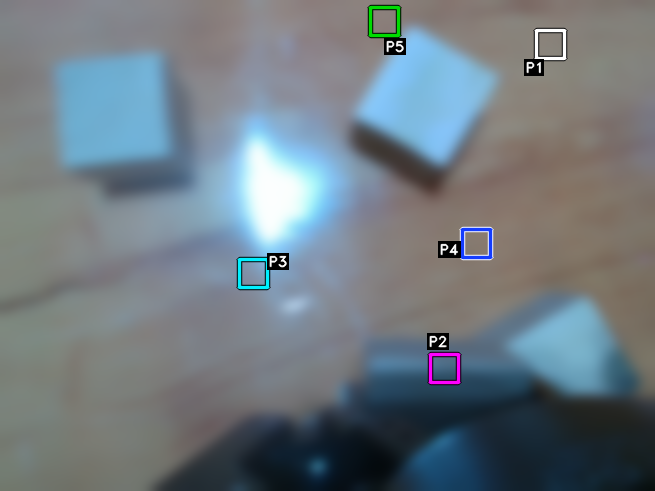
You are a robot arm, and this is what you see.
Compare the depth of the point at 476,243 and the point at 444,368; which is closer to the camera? The point at 444,368.
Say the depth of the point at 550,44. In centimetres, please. 33.7 cm.
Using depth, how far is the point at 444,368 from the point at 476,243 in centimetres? 16.3 cm.
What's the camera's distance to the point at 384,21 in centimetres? 33.7 cm.
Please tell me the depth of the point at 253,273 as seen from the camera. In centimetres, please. 32.9 cm.
